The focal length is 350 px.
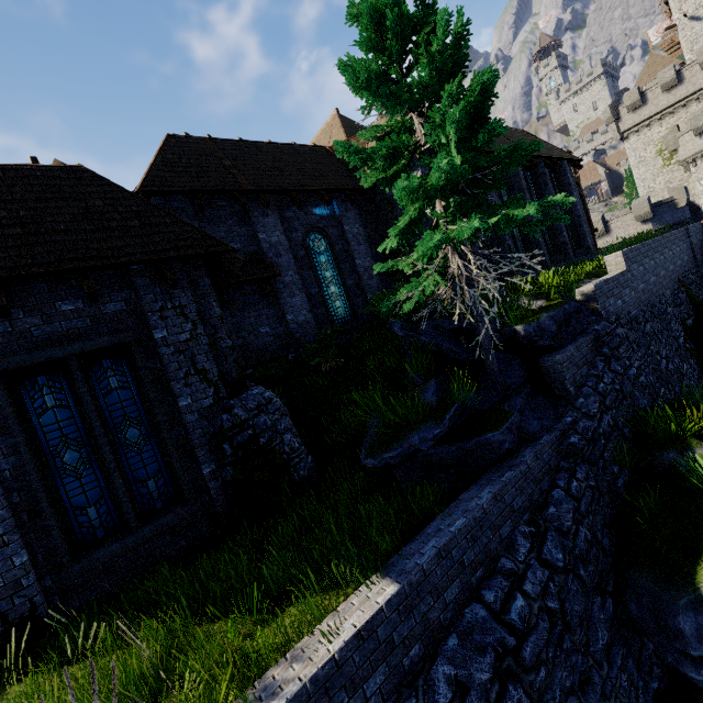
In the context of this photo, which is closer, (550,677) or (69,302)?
(550,677)

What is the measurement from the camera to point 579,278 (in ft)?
41.0

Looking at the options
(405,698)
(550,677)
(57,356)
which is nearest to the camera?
(405,698)

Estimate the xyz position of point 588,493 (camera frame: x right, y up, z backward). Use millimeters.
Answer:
(4580, -2752, -6801)

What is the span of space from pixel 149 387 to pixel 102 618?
3.86 metres

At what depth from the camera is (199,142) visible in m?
13.1

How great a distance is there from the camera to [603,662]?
5473 mm

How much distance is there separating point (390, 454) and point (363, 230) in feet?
37.4

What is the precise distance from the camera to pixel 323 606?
14.5 ft

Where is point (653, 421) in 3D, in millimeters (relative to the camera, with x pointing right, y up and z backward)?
(6410, -1483, -7473)

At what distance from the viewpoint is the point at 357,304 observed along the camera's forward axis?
571 inches

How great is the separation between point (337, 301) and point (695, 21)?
6146 cm

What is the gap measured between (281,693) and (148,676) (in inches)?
66.5

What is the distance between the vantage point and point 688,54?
42.4 metres

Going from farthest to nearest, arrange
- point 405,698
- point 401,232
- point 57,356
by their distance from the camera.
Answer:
point 401,232 → point 57,356 → point 405,698

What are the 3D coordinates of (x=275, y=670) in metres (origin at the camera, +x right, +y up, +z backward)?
(-0.84, -3.50, -3.86)

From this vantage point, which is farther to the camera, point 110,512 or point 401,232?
point 401,232

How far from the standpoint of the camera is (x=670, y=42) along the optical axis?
4638 centimetres

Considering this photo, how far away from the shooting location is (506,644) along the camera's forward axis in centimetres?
468

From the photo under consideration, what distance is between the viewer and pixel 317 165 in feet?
49.6

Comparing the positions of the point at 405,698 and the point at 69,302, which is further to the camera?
the point at 69,302

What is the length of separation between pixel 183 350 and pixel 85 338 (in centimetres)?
172

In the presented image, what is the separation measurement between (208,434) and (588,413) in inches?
325
